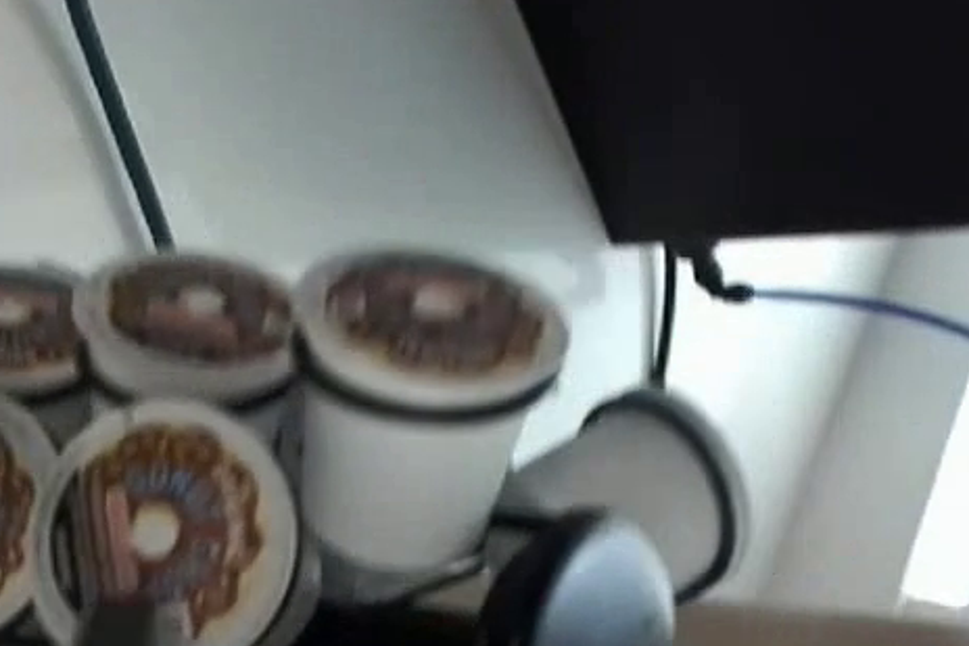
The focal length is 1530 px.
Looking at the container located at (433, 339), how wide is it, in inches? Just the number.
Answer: 1.6
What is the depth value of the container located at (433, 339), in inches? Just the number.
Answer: 10.6
